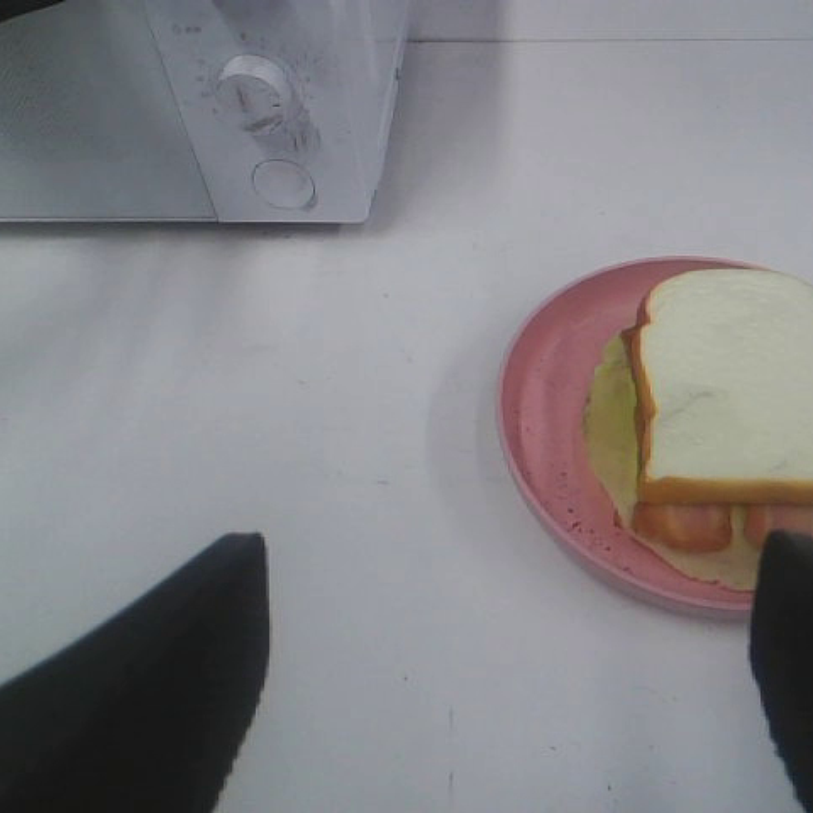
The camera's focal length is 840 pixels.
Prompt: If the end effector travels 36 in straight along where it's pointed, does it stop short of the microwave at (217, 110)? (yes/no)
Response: no

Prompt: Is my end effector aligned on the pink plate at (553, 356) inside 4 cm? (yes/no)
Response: no

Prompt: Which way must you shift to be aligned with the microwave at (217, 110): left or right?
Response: left

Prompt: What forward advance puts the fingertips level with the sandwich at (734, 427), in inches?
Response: 9.5 in

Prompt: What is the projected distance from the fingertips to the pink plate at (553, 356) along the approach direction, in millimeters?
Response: 332 mm

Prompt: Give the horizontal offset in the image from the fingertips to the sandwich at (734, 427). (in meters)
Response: right 0.103 m

